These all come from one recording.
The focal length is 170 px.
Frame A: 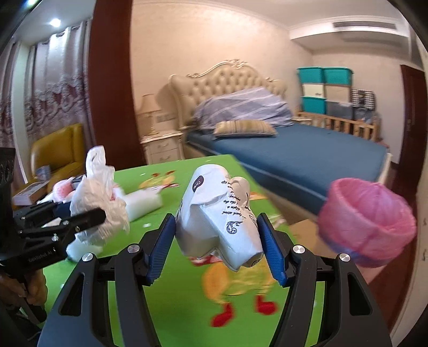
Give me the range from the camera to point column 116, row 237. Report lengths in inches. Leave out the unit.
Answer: 9.5
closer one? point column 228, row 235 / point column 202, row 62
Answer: point column 228, row 235
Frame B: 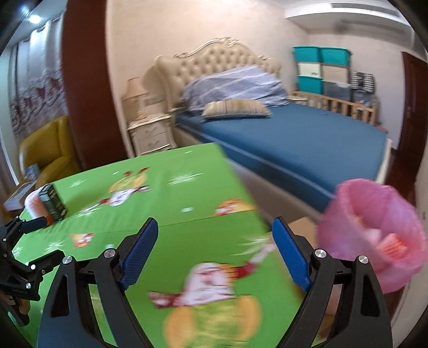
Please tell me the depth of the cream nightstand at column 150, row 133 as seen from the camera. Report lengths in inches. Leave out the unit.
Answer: 62.0
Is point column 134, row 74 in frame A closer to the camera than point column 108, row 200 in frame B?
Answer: nope
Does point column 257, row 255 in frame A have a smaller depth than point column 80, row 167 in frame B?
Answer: yep
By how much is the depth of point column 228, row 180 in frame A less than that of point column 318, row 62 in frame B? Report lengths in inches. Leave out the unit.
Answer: 74.0
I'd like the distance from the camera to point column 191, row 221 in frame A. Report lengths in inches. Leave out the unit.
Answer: 4.0
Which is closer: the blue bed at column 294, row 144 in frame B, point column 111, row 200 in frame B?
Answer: point column 111, row 200 in frame B
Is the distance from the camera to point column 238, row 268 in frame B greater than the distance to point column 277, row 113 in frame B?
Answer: nope
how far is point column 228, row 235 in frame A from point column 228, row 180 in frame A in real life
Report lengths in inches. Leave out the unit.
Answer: 1.5
